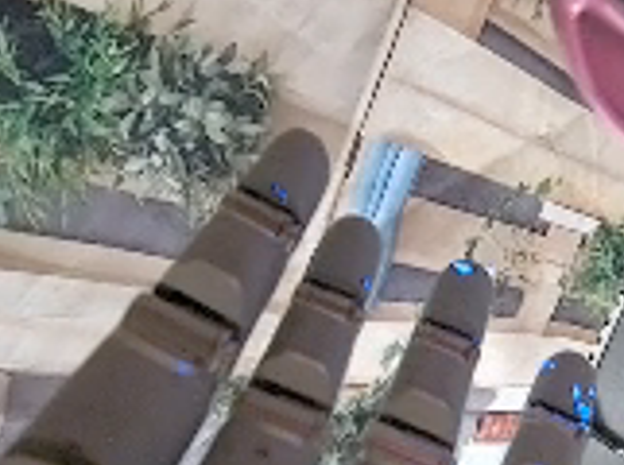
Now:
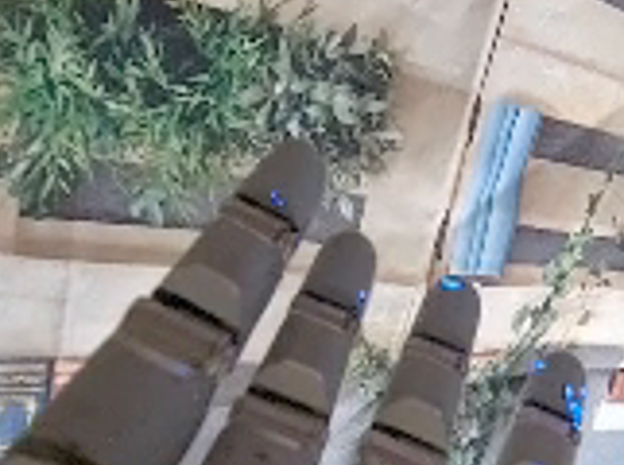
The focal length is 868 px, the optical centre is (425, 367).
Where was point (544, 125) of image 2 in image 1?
[426, 166]
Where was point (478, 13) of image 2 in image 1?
[365, 48]
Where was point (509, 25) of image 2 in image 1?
[396, 64]
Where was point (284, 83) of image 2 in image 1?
[153, 94]
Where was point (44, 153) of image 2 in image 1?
out of view
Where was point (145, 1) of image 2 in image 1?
out of view
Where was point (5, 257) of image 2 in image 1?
out of view
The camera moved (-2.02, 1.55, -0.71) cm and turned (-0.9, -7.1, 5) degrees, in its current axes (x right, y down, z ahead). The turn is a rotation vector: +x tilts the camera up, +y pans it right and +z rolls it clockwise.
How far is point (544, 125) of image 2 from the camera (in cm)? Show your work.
Same point in image 1: (426, 166)
Lens distortion: small, but non-square pixels can throw off triangulation
Depth by eye ≈ 63.1 cm
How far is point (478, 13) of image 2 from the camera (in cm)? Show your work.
Same point in image 1: (365, 48)
Lens distortion: small, but non-square pixels can throw off triangulation
Depth by eye ≈ 55.0 cm
